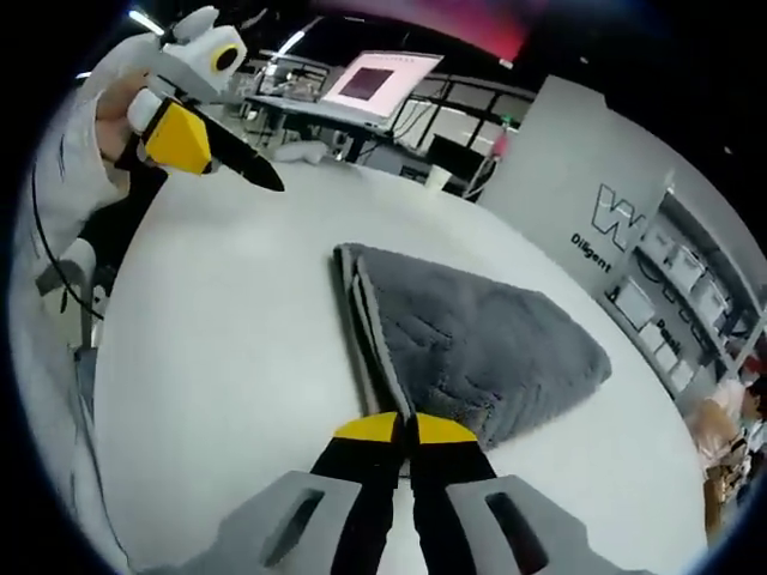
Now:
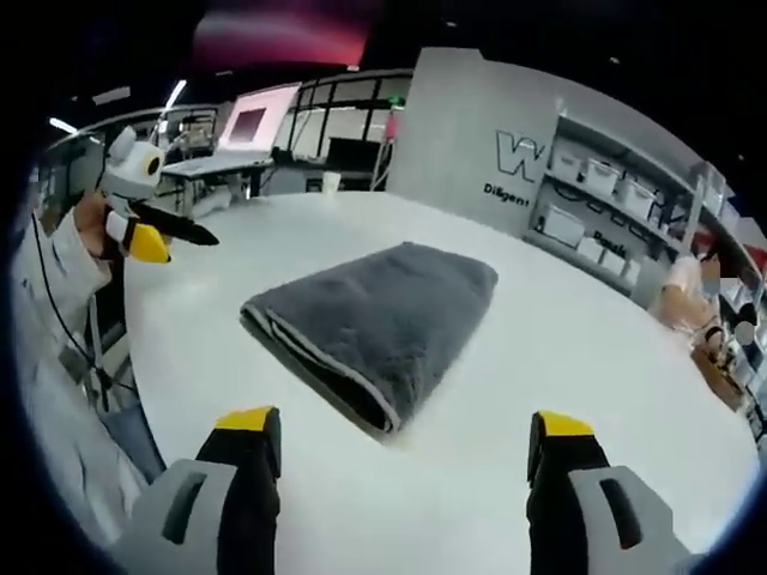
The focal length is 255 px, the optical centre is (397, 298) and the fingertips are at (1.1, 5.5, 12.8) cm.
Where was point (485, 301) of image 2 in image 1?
[590, 388]
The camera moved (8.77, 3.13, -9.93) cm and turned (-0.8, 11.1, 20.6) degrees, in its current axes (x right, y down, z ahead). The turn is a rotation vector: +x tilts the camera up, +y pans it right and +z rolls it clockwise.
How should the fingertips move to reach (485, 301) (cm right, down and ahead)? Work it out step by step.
Match in image 1: (590, 388)
Lens distortion: too large to triangulate
Depth ≈ 35.6 cm
Right of the camera ≈ 12.9 cm
Down from the camera ≈ 0.5 cm
Offset = (right, down, depth) − fingertips = (12.9, 0.5, 35.6) − (1.1, 5.5, 12.8) = (11.8, -5.0, 22.8) cm
Between the fingers? no
